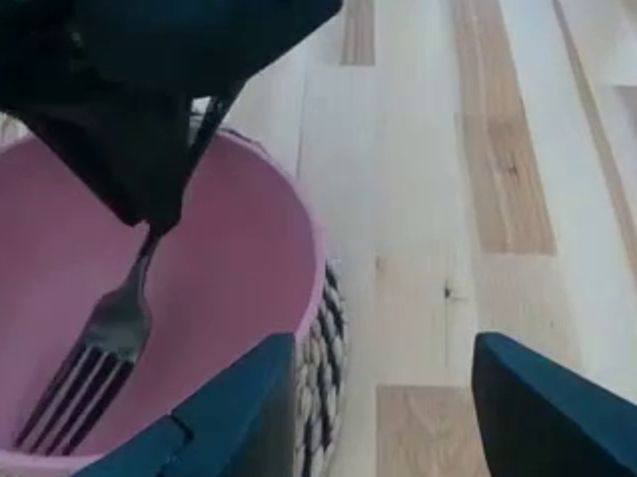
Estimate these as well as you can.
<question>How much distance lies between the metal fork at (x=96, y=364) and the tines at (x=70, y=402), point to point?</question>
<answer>1.7 cm</answer>
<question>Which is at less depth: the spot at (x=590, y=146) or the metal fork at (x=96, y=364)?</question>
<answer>the metal fork at (x=96, y=364)</answer>
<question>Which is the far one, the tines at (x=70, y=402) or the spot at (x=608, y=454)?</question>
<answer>the tines at (x=70, y=402)</answer>
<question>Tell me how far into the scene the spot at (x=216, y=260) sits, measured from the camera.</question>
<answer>28.0 cm</answer>
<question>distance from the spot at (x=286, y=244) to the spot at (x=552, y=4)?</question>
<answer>33.2 cm</answer>
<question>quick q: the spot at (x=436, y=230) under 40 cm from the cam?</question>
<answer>yes</answer>
